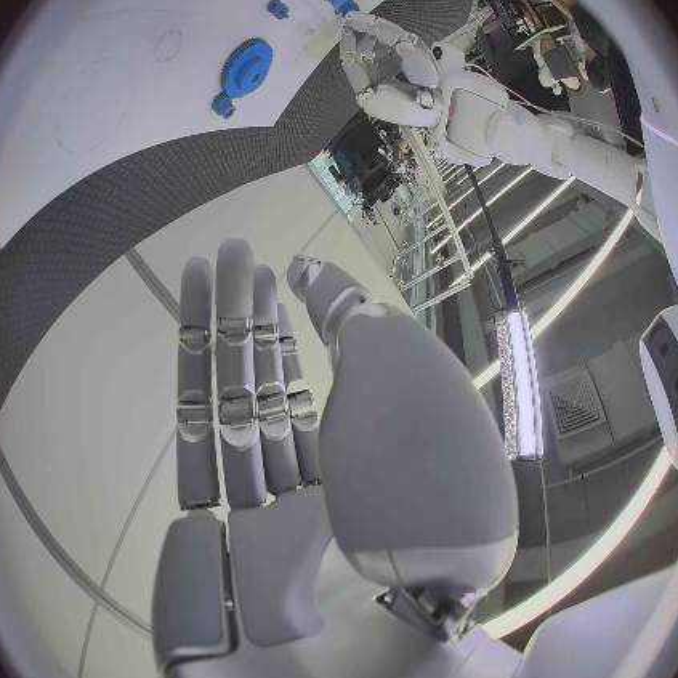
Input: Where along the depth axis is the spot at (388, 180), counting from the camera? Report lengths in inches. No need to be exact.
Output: 74 in
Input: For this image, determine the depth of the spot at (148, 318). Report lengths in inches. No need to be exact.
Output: 31 in
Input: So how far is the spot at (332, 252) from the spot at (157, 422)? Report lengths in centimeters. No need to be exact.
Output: 127 cm
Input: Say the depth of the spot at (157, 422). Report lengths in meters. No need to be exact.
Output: 0.80 m
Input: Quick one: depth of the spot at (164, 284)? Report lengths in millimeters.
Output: 833 mm
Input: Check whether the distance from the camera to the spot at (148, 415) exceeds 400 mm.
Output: Yes
